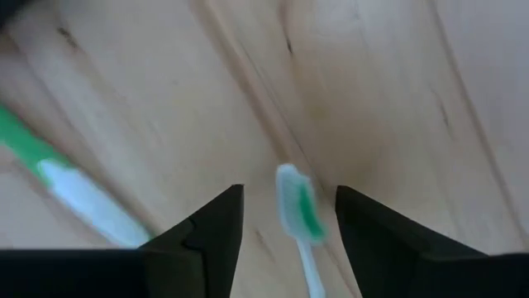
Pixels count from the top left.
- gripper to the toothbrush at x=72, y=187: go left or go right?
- Left
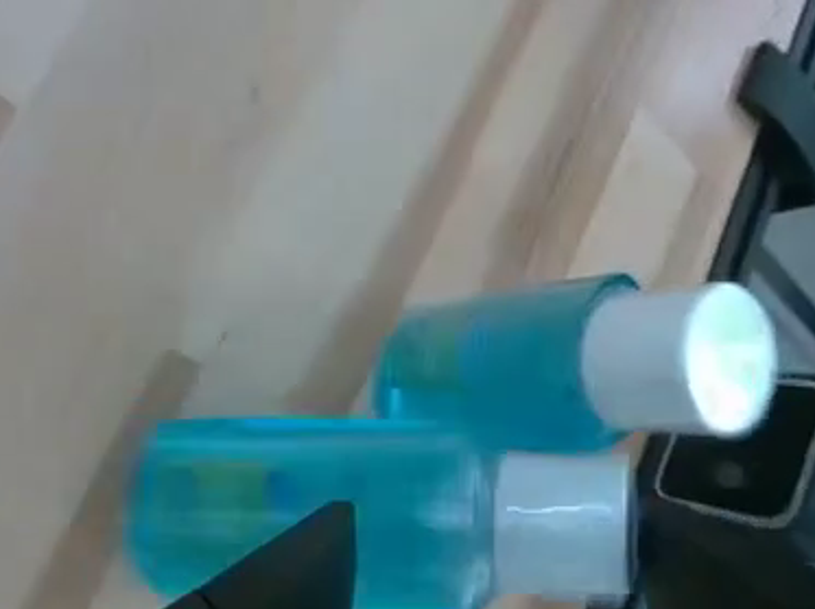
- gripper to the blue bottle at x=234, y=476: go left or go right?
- Left
